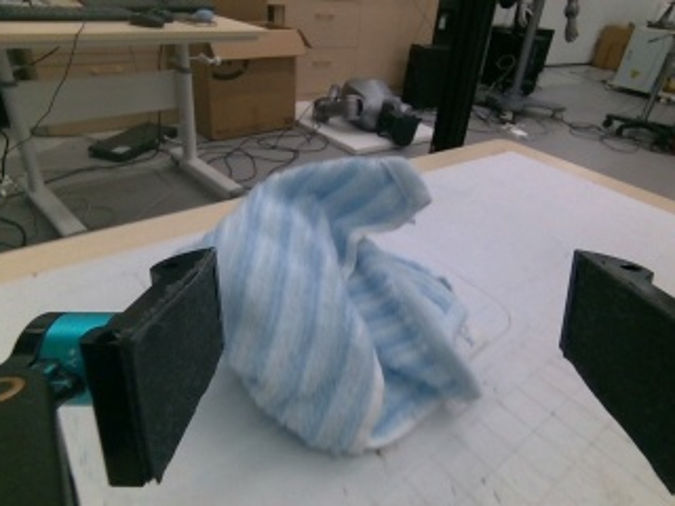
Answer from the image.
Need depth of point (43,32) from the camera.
approx. 3.7 ft
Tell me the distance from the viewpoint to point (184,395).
approx. 0.3 ft
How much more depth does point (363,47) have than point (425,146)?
approx. 1.6 ft
